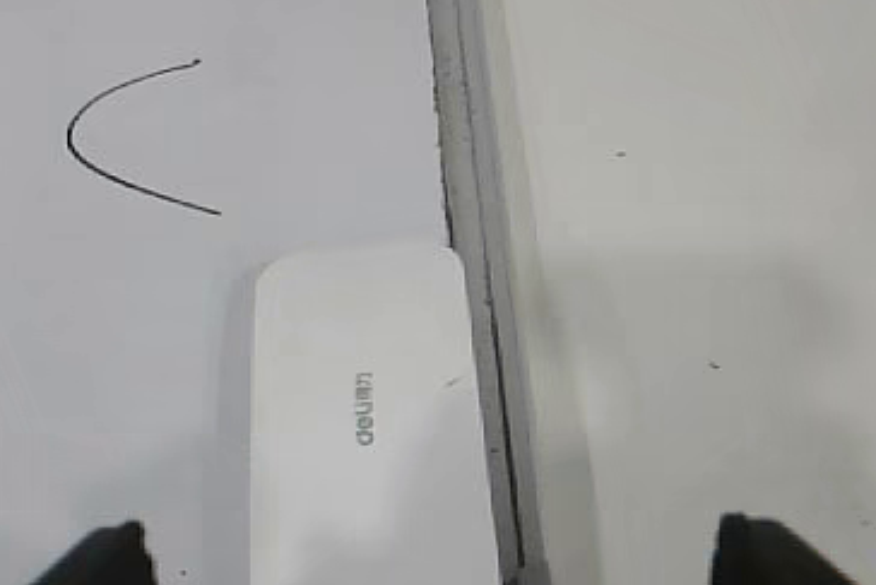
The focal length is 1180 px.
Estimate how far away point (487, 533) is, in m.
0.303
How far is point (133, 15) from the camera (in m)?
0.464
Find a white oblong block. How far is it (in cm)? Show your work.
Pixel: (369, 463)
Edges: (240, 480), (484, 452)
Size in the image = √((484 − 240)² + (480 − 452)²) = 246 px
True size ≈ 6.6 cm
Depth = focal length × true size ÷ size in the image = 1180 × 6.6 ÷ 246 = 31.7 cm
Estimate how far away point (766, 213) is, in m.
0.412
